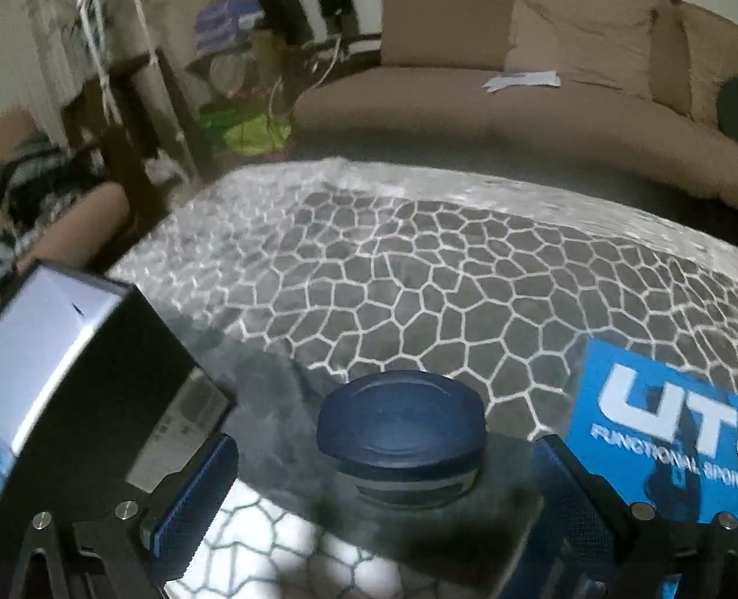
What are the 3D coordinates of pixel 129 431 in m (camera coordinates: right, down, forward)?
(-0.134, 0.069, 0.154)

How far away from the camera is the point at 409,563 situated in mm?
148

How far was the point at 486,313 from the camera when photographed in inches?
10.27

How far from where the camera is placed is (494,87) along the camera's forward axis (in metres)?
0.821

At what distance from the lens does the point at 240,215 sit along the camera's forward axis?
1.468 feet

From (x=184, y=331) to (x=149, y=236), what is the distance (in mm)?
277

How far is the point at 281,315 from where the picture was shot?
0.299 meters

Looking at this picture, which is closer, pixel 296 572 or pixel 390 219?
pixel 296 572

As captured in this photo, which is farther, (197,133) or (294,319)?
(197,133)

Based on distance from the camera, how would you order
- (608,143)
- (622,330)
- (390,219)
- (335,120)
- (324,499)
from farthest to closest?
(335,120), (608,143), (390,219), (622,330), (324,499)

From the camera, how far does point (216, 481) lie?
88 millimetres

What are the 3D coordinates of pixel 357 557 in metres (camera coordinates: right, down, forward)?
(-0.008, 0.138, 0.154)

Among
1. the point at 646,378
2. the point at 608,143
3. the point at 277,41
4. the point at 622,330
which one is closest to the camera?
the point at 646,378

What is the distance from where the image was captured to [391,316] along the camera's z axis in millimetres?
275

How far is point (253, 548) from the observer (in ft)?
0.536

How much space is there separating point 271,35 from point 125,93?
2.480ft

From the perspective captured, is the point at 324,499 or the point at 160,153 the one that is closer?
the point at 324,499

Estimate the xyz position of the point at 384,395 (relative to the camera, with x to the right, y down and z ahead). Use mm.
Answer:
(6, 39, 141)

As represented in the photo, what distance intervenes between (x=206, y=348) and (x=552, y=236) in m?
0.340

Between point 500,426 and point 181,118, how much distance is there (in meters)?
1.460

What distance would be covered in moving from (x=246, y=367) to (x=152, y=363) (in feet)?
0.326

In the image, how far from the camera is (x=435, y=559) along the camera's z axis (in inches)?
5.80

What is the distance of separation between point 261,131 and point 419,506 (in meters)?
1.385
